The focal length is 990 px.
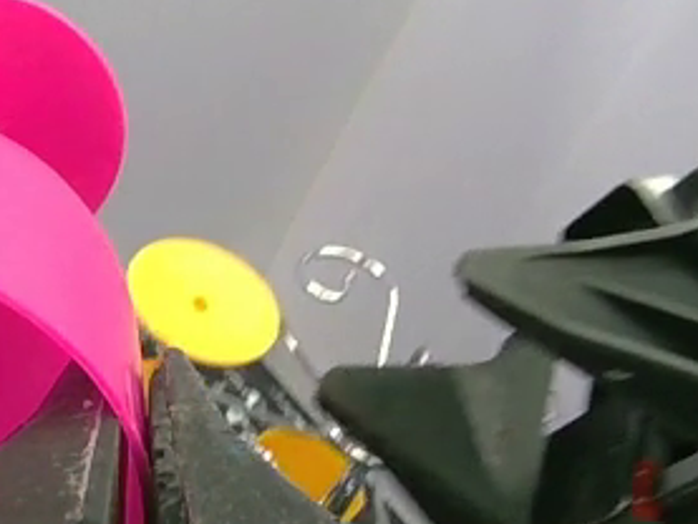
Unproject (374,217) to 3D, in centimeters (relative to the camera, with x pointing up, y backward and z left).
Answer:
(4.7, -106.9, -2.3)

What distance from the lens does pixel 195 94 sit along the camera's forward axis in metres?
0.919

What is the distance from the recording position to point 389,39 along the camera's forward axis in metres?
1.049

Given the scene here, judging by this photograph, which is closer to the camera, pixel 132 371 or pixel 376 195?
pixel 132 371

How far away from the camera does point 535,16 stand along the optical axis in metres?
0.931

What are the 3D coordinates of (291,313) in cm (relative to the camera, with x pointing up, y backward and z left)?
(-6.0, -115.4, 6.9)

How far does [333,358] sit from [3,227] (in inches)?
39.32

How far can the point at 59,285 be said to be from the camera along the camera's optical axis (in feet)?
0.374

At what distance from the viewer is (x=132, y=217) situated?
3.164 ft

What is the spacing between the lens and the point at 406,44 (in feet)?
3.375

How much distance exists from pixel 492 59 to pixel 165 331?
0.616 meters

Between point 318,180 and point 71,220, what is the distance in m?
0.983

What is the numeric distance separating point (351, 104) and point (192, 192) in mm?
202

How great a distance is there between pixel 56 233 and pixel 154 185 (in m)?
0.847

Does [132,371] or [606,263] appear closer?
[132,371]

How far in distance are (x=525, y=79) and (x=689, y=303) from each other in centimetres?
68.2

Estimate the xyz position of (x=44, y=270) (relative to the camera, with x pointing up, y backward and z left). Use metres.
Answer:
(-0.001, -0.114, 0.036)

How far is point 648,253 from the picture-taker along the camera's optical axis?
288 mm

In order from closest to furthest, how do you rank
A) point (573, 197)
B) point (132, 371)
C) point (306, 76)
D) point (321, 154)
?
point (132, 371)
point (573, 197)
point (306, 76)
point (321, 154)

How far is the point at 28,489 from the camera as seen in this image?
0.087 m

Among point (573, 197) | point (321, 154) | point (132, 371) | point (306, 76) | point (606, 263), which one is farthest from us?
point (321, 154)

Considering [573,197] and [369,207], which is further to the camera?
[369,207]

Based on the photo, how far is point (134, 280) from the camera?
438 mm
